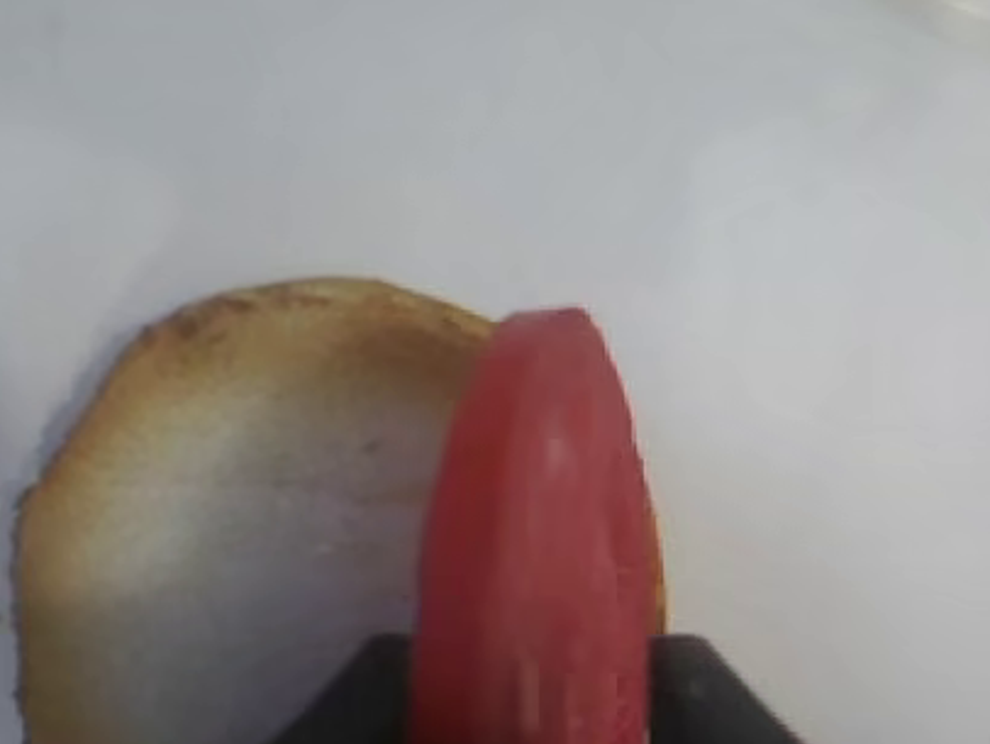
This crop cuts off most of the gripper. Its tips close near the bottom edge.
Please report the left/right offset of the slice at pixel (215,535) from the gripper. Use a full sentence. The side offset from the fingertips to the slice at pixel (215,535) works out to 0.05 m left.
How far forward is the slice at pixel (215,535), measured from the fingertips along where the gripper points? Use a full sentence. The approach-axis offset between the TCP and the slice at pixel (215,535) is 0.05 m.
